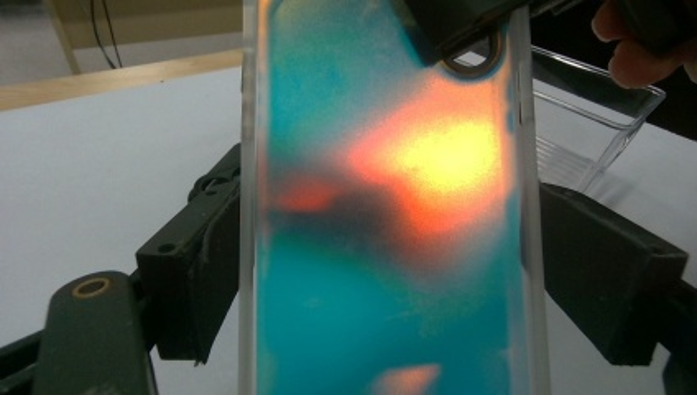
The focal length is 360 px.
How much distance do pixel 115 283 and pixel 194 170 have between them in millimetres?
206

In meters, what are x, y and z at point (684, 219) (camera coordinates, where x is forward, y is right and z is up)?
(0.268, 0.254, -0.017)

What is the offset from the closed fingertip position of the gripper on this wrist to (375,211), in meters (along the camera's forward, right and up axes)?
(-0.030, -0.004, -0.001)

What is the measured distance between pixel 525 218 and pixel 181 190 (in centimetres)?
22.0

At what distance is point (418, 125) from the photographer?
0.084m

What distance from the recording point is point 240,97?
341 mm

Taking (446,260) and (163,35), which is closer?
(446,260)

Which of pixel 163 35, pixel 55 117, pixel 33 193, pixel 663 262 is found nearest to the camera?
pixel 663 262

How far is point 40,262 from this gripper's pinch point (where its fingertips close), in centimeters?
19.1

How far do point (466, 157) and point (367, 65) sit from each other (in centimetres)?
3.2

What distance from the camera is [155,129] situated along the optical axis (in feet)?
0.954

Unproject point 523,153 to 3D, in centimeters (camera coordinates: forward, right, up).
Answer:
(8.4, 4.1, 1.0)

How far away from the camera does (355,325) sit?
0.251 feet

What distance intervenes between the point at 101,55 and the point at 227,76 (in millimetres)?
1166

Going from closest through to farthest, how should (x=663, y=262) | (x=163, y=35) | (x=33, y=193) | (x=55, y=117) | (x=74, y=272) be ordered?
1. (x=663, y=262)
2. (x=74, y=272)
3. (x=33, y=193)
4. (x=55, y=117)
5. (x=163, y=35)

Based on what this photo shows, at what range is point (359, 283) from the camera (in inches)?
3.09

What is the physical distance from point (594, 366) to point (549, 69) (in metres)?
0.247

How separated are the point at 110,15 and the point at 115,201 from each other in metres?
1.301

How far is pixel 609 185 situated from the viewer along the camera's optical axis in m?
0.292

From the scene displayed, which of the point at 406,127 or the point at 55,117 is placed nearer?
the point at 406,127

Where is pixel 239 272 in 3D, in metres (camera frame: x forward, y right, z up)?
(0.087, -0.027, -0.018)

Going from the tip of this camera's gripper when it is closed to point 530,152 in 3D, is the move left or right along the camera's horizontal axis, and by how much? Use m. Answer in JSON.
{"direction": "right", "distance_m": 0.033}

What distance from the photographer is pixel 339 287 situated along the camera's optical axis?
0.256 feet

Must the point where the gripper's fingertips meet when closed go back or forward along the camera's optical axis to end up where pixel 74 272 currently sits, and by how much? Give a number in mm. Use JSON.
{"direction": "forward", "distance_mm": 73}

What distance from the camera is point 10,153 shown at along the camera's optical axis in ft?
0.818

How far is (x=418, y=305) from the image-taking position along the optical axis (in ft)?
0.256

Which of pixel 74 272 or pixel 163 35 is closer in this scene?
pixel 74 272
